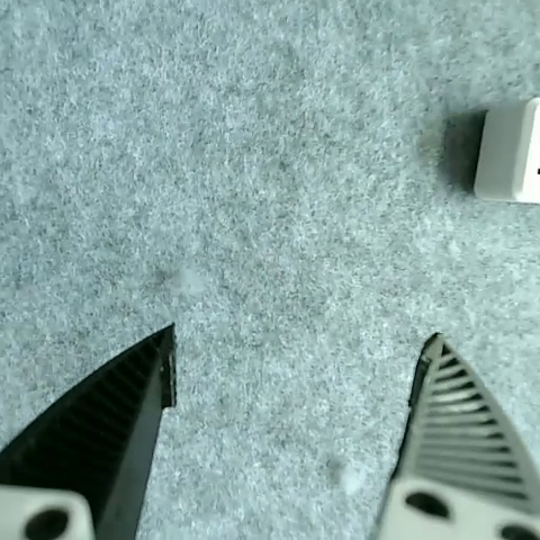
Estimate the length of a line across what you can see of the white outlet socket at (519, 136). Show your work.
Actual size ≈ 2.9 cm
Edges: (519, 101), (519, 201)
Size in pixels = 201 - 101 = 100 px
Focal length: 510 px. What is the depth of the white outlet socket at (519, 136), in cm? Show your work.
Depth = focal length * actual size / size in pixels = 510 * 2.9 / 100 = 14.8 cm
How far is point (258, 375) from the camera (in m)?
0.17
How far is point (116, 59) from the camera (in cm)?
15.1
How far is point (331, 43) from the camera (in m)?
0.15
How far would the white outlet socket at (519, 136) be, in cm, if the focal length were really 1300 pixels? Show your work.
Depth = focal length * actual size / size in pixels = 1300 * 2.9 / 100 = 37.7 cm
